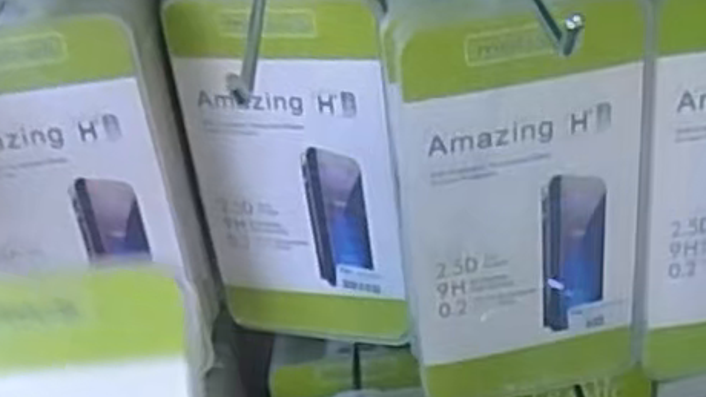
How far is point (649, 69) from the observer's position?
0.340 m

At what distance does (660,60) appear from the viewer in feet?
1.114

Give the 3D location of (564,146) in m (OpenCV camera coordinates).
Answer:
(0.075, -0.019, 0.349)

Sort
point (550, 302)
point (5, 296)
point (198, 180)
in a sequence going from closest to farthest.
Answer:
point (5, 296) → point (550, 302) → point (198, 180)

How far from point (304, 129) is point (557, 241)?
4.28 inches

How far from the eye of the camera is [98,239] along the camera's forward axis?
1.302ft

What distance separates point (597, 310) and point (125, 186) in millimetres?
193

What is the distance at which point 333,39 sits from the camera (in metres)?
0.365

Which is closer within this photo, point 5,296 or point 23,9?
point 5,296

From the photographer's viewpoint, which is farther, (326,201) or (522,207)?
(326,201)

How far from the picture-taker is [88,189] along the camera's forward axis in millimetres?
386

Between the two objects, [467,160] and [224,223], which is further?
[224,223]

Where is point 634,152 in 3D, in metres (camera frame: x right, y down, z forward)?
(0.102, -0.017, 0.355)

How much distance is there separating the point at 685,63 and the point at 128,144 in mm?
207

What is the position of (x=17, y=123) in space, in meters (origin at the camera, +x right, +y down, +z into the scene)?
(-0.125, -0.028, 0.370)

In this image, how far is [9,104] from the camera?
0.365m

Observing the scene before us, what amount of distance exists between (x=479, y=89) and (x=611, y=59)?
0.155ft

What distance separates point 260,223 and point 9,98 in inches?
4.58

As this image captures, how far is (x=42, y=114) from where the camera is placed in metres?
0.369

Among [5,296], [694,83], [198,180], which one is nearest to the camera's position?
[5,296]

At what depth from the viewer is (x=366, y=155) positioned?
1.290 feet

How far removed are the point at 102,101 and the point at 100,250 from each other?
0.065 meters

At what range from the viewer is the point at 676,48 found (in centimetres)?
33.7
